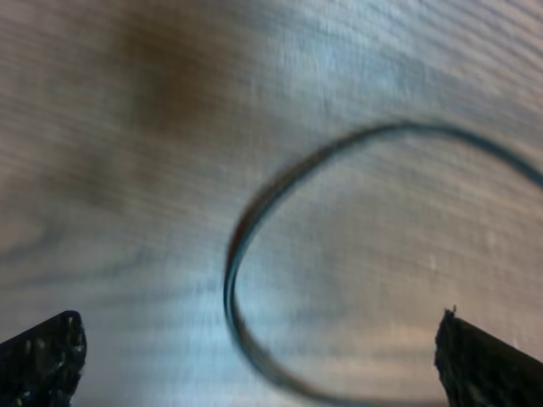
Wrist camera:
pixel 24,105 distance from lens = 112 millimetres
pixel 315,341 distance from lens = 150 millimetres
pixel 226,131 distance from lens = 120 millimetres
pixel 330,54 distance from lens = 115 millimetres
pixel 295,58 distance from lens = 114 millimetres
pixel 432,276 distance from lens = 145 millimetres
